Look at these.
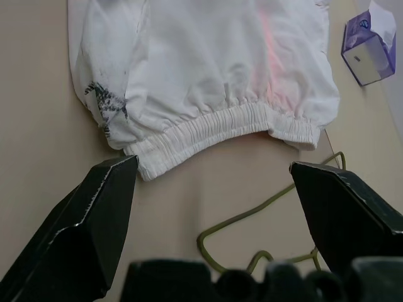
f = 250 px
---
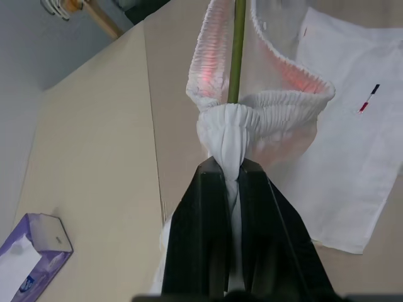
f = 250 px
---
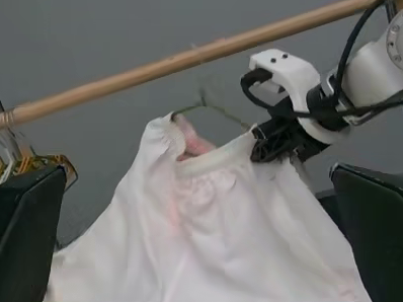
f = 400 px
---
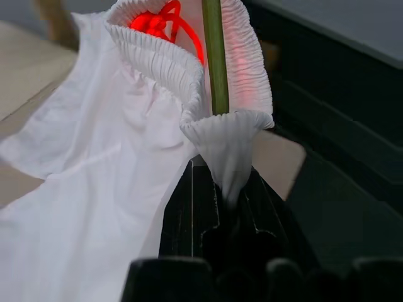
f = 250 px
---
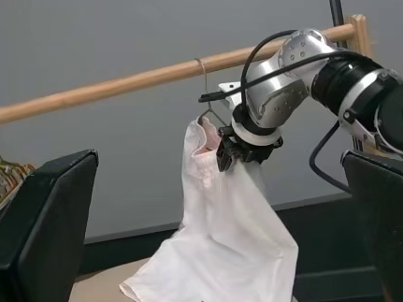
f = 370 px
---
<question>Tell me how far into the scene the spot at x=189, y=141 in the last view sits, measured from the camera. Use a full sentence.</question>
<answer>The camera is 60.3 centimeters from the spot at x=189, y=141 in the last view.</answer>
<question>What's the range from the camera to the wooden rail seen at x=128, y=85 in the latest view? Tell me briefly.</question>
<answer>Around 59.7 centimeters.</answer>
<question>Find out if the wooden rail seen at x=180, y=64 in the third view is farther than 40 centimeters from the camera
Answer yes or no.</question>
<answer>Yes</answer>
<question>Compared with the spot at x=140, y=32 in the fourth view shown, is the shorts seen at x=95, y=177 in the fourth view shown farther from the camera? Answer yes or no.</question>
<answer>Yes</answer>
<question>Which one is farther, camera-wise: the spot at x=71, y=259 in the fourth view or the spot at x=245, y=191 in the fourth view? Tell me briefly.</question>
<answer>the spot at x=71, y=259 in the fourth view</answer>
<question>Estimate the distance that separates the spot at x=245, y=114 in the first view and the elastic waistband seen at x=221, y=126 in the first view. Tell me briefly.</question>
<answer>2.8 centimeters</answer>
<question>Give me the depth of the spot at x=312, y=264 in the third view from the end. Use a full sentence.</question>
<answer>The camera is 44.3 centimeters from the spot at x=312, y=264 in the third view from the end.</answer>
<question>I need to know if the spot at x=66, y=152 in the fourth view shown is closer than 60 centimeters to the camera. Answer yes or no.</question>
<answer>Yes</answer>
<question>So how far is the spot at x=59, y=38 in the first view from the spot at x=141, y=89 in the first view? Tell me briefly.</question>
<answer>Somewhere around 5.5 centimeters.</answer>
